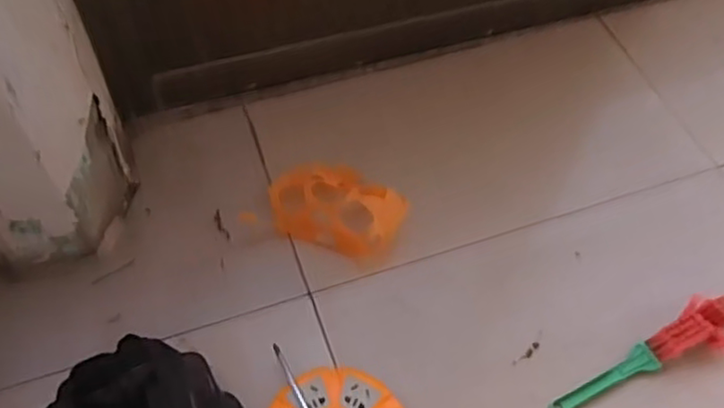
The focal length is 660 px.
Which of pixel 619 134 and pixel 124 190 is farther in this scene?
pixel 619 134

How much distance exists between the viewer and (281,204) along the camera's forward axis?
814mm

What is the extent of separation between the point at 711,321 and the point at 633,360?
94mm

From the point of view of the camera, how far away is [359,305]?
78.5 centimetres

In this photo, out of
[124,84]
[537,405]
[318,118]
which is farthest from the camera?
[318,118]

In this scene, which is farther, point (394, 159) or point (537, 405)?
point (394, 159)

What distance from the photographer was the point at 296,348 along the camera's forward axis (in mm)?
756

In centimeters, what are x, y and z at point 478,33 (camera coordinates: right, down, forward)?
(17.6, -25.7, 100.4)

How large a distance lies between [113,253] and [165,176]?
12.5 cm

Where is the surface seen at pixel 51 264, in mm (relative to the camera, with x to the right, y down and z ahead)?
(-368, 71, 767)

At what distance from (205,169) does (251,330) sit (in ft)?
0.758

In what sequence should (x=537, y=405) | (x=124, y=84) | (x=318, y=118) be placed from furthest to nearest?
(x=318, y=118) → (x=124, y=84) → (x=537, y=405)

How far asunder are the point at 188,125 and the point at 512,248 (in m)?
0.463

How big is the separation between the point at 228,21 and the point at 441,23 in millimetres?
325

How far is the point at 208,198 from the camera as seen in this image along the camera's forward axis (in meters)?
0.840

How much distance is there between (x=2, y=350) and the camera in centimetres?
71.7

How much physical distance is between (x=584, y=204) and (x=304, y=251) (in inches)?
14.52

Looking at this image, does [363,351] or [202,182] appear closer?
[363,351]

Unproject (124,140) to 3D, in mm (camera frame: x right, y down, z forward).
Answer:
(-310, -83, 848)

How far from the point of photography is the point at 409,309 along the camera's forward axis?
788mm

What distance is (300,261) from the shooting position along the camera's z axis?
80.2 cm

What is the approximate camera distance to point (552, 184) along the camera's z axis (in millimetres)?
875

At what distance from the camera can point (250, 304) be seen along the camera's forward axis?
0.777m
